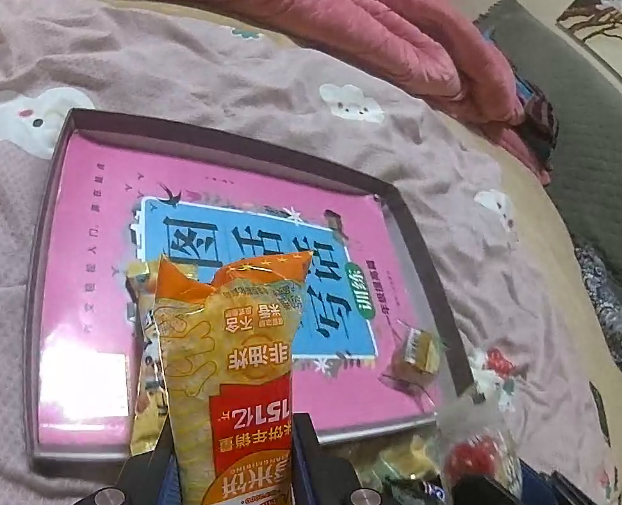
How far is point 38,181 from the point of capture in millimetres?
200

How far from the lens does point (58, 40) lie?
0.27 meters

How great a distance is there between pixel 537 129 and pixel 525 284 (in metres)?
1.08

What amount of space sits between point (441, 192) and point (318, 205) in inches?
8.79

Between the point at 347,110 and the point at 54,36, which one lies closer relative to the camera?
the point at 54,36

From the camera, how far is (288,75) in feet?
1.42

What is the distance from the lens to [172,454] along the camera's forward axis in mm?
83

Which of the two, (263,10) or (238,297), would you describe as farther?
(263,10)

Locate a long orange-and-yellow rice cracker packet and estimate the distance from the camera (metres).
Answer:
[237, 396], 0.087 metres

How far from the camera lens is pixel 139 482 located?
71 mm

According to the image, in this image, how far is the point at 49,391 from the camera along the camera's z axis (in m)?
0.15

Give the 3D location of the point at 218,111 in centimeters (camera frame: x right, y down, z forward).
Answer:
(-8.0, -13.3, 34.3)

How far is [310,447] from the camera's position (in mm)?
94

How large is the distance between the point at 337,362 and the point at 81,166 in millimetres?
219

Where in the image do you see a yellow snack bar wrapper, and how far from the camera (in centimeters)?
(143,396), 14.5 centimeters

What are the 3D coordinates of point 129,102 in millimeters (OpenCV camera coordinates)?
(-143, -132, 289)

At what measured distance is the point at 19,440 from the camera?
12.1 centimetres

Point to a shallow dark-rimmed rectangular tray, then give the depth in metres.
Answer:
[45, 294], 0.172 metres

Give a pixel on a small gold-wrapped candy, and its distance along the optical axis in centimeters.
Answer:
(417, 354), 27.2 centimeters

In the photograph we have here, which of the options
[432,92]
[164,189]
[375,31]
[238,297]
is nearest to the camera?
[238,297]

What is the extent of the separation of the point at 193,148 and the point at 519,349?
404 millimetres
